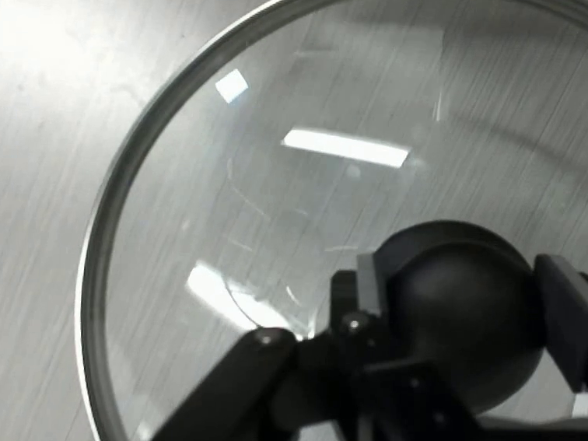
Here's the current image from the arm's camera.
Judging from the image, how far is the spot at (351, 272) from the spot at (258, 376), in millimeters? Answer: 56 millimeters
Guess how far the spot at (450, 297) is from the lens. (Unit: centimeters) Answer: 13.7 centimeters
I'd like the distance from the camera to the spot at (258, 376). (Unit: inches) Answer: 4.2 inches
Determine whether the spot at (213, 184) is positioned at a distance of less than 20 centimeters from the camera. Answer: no
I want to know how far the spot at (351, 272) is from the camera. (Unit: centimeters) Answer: 15.6 centimeters
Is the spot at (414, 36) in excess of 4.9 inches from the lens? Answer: yes
